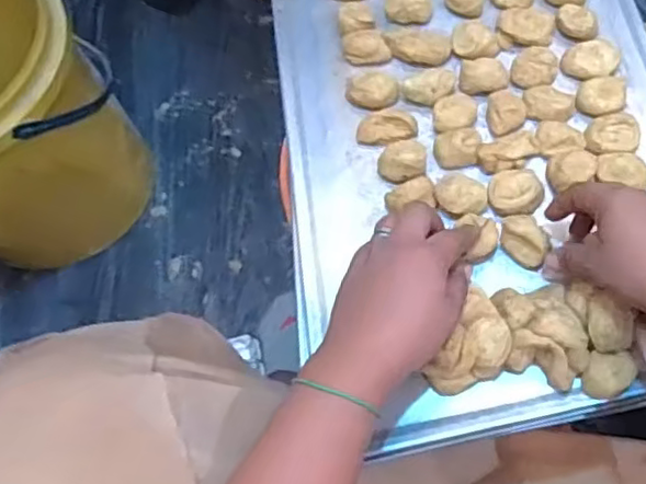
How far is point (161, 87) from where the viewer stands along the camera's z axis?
1088mm

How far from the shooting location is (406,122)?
0.549 m

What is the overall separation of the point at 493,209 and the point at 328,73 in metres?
0.190

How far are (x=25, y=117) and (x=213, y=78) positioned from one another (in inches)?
14.55

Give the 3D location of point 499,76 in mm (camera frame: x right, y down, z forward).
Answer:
(151, -142, 552)

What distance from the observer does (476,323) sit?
0.454 metres

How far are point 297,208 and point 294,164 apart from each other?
0.037 meters

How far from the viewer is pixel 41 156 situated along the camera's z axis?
0.848 m

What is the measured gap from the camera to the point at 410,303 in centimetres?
42.1

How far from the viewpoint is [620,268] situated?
0.389 metres

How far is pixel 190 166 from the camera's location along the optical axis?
102.6 centimetres

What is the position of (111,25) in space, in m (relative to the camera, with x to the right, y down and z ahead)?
(-0.299, -0.330, 1.129)

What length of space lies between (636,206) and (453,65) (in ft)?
0.788

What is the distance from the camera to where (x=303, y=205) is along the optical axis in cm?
54.1

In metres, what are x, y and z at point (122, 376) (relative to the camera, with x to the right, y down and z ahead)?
(-0.109, 0.078, 0.445)

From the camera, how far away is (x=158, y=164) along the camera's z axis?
1.029m
